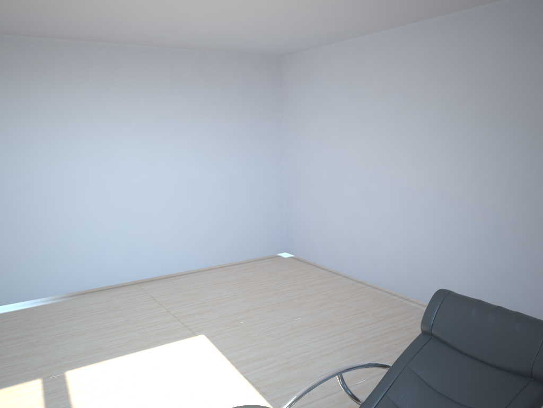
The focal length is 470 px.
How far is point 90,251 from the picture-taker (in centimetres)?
565

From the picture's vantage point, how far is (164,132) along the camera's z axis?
597cm

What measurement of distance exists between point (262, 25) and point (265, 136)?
7.19ft

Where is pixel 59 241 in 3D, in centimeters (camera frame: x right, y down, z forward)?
(-245, 43, 545)

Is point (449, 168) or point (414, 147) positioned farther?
point (414, 147)

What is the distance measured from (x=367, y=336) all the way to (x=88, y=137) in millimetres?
3793

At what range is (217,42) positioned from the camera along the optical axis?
5572 mm

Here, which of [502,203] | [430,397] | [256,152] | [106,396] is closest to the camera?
[430,397]

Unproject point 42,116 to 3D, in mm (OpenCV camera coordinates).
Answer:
(-2535, -970, 5197)

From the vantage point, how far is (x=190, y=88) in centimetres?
609

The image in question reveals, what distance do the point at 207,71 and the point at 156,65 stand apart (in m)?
0.70

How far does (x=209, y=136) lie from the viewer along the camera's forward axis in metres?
6.32

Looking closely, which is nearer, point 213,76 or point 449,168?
point 449,168

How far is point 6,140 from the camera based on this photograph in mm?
5041

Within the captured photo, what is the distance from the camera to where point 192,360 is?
3.94 meters

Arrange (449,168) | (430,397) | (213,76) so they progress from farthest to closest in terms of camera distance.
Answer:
(213,76), (449,168), (430,397)

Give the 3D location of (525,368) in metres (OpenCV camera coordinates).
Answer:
(1.18, 0.77, 2.19)

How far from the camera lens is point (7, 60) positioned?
4962 millimetres

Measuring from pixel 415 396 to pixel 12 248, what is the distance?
4.59 meters

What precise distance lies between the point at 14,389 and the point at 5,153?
2.61 m

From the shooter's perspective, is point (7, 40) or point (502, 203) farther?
point (7, 40)

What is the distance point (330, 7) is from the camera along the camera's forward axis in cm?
409

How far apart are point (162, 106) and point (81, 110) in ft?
3.19
